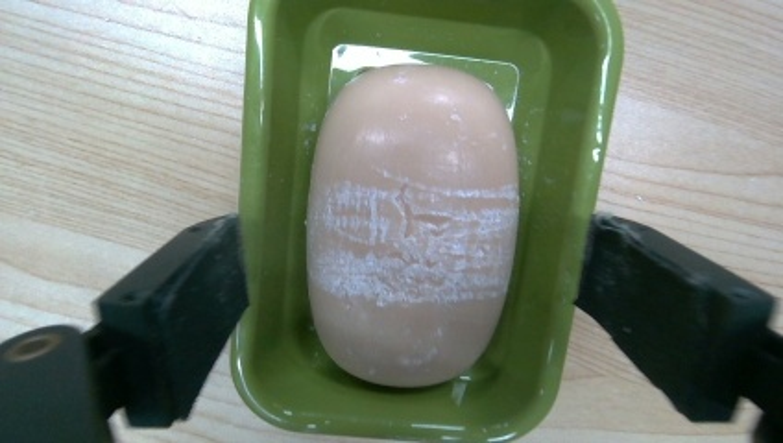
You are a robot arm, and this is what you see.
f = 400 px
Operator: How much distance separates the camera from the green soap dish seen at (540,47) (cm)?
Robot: about 10.4 cm
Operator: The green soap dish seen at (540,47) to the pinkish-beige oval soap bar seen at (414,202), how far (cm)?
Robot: about 5.6 cm
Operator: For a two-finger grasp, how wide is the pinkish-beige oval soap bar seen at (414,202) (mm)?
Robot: about 47 mm
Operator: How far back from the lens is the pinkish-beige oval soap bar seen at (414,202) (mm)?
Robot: about 87 mm
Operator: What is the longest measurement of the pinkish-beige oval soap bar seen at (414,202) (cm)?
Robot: about 7.8 cm
